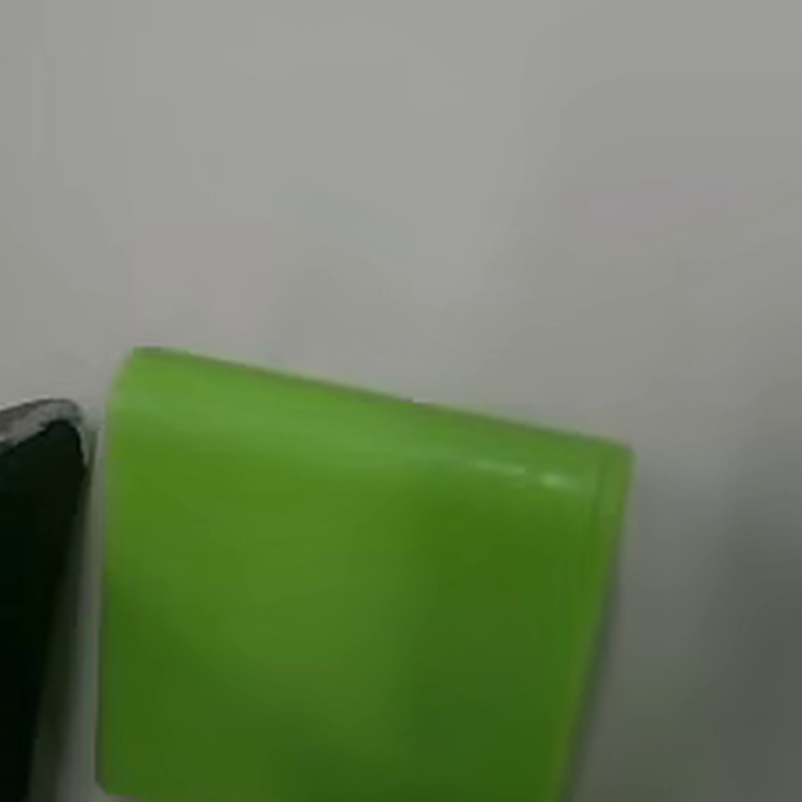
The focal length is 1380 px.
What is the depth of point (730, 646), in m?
0.094
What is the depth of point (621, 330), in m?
0.108
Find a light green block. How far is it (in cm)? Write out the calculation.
Position in the image: (355, 618)
Endpoints: (98, 584), (592, 686)
Apparent span = sqrt((592 - 98)**2 + (686 - 584)**2) = 504 px
Physical span ~ 3.0 cm
Distance = focal length * physical span / apparent span = 1380 * 3.0 / 504 = 8.2 cm
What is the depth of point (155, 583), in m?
0.079
